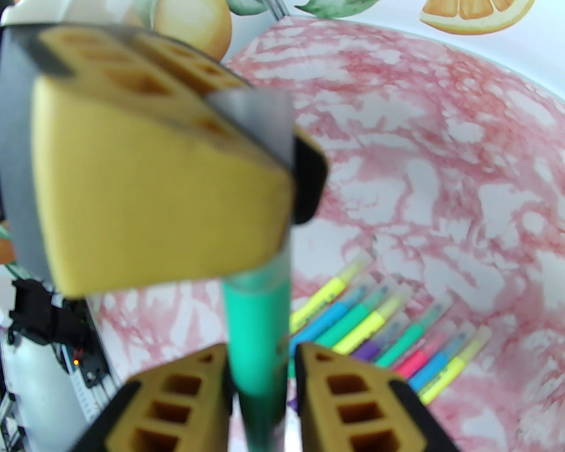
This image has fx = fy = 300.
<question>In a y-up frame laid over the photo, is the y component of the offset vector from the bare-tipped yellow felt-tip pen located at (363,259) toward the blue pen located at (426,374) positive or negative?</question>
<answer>negative</answer>
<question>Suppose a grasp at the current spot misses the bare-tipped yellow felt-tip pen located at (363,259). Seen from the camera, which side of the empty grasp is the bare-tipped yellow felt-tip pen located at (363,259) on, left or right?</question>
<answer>right</answer>
